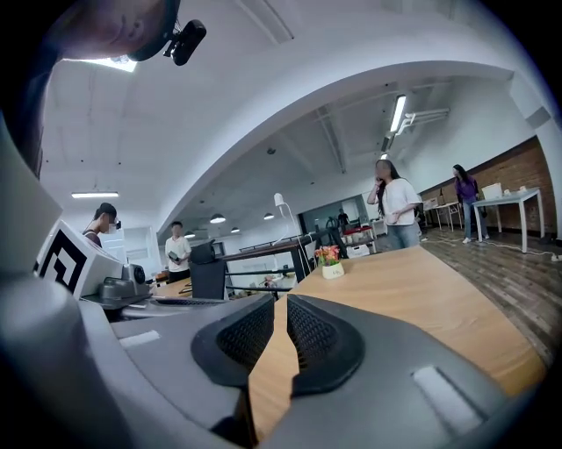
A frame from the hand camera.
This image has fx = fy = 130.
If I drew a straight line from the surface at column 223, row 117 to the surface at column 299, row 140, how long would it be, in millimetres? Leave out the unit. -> 2217
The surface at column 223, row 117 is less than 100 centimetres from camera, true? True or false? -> False.
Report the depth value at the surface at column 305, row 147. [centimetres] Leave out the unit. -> 341.4
